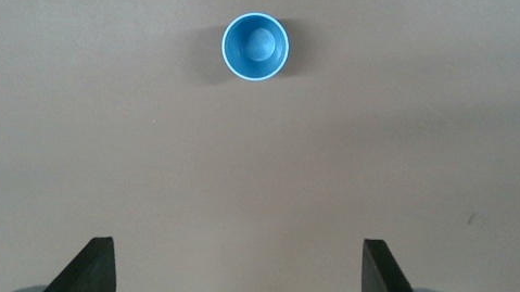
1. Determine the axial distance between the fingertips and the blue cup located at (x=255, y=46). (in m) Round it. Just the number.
0.43
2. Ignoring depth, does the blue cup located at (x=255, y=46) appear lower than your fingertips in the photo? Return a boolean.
False
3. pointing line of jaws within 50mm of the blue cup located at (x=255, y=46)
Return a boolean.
False
